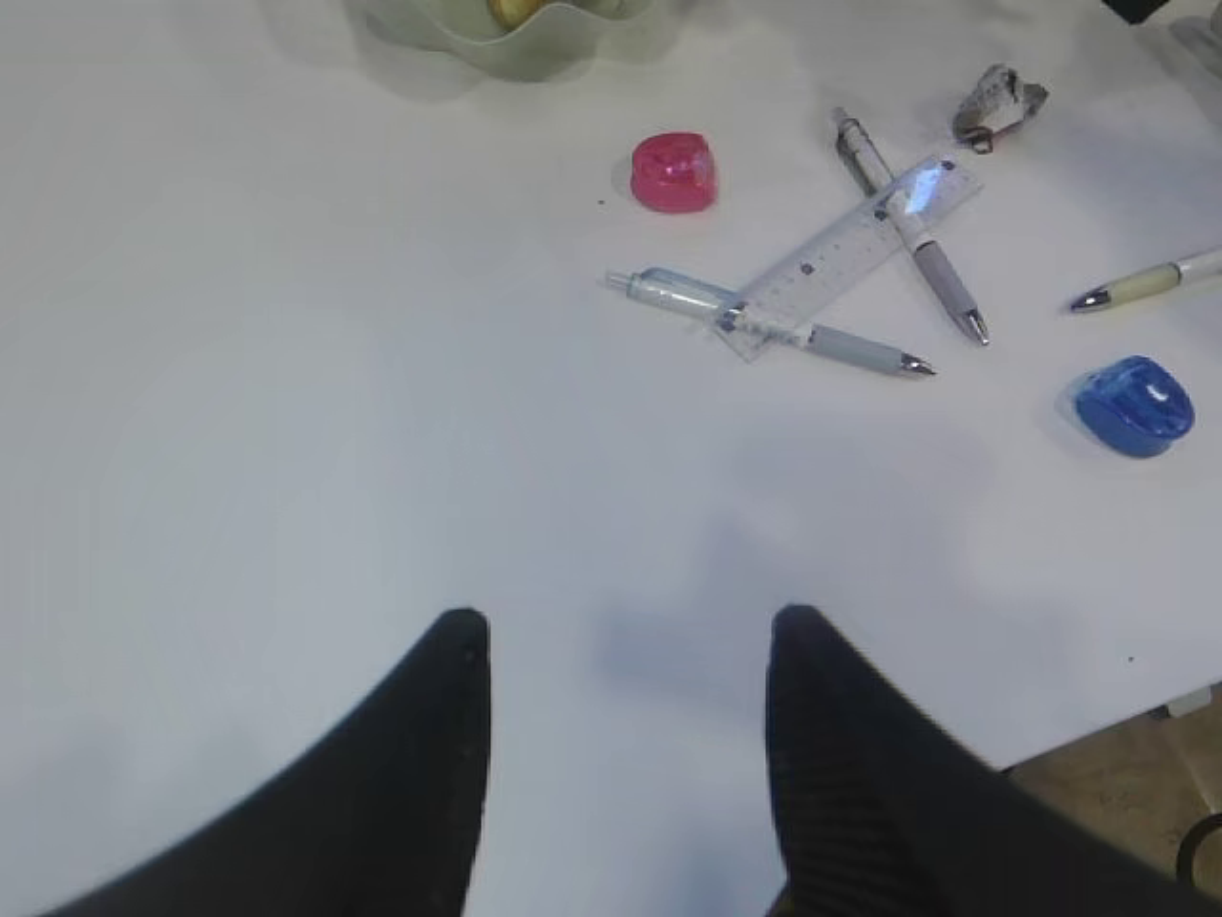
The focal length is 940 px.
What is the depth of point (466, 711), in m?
0.102
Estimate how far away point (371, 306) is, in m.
0.417
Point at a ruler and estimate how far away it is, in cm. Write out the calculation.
Position in the image: (829, 262)
Edges: (838, 220), (873, 268)
Apparent size = √((873 − 838)² + (268 − 220)²) = 59 px
Actual size ≈ 2.9 cm
Distance from the camera = focal length × actual size / apparent size = 940 × 2.9 / 59 = 46.2 cm
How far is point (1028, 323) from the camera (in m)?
0.430
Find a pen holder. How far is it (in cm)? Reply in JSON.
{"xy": [482, 39], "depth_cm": 48.7}
